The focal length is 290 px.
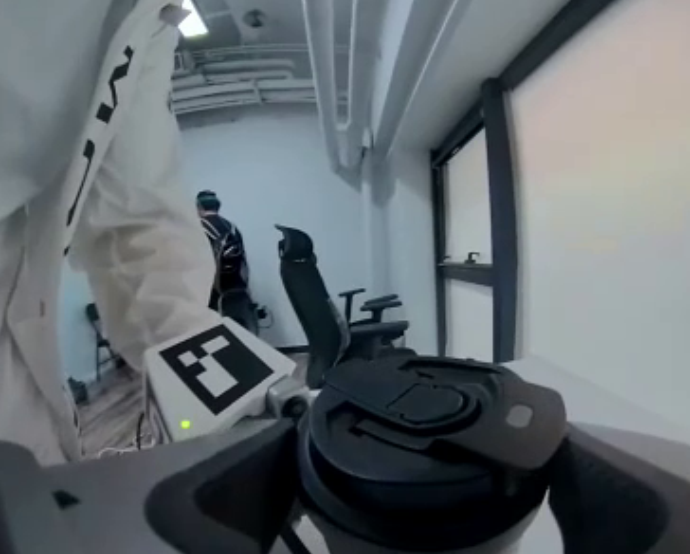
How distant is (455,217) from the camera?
192.1cm

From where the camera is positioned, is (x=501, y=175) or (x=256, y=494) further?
(x=501, y=175)

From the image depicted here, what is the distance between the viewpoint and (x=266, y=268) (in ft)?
10.708

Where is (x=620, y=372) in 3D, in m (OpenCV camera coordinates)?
(0.774, 0.282, 0.552)

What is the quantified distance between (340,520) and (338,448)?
1.02 inches

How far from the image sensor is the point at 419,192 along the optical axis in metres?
2.199

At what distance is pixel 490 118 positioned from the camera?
1.129 meters

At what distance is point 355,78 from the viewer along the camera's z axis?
1636 millimetres

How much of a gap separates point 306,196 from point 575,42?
2.830 metres

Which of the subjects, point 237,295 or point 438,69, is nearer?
point 438,69

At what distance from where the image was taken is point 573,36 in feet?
1.956

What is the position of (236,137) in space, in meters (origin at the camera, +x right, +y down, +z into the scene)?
(-1.313, -1.593, 3.190)

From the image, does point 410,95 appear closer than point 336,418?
No

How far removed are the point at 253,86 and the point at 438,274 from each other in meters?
2.810

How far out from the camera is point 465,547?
0.217ft

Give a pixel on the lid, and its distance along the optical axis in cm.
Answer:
(429,435), 8.5 cm

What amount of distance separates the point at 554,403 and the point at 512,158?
1.352 metres

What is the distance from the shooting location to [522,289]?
3.616 ft
